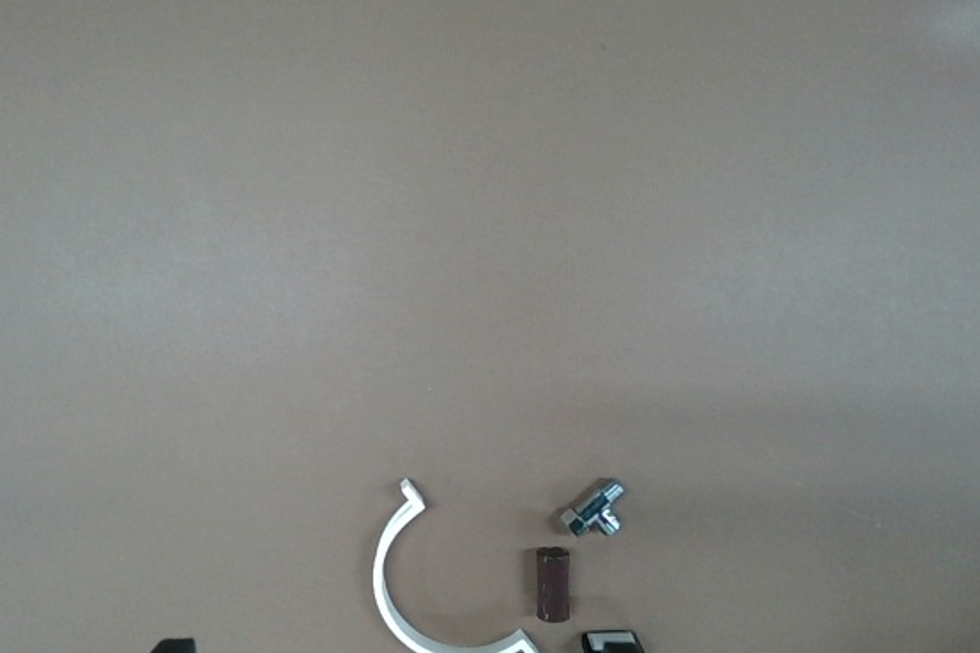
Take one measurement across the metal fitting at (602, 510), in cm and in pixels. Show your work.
True span ~ 5.9 cm
Edge pixels: (574, 534), (624, 494)
Span in the image = sqrt((624 - 574)**2 + (534 - 494)**2) = 64 px
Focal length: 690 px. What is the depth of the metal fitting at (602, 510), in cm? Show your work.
Depth = focal length * true span / span in the image = 690 * 5.9 / 64 = 63.6 cm
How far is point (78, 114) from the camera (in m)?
0.569
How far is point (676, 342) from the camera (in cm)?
59.8
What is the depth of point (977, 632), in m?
0.635
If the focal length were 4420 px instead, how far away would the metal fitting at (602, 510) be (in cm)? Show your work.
Depth = focal length * true span / span in the image = 4420 * 5.9 / 64 = 407.5 cm
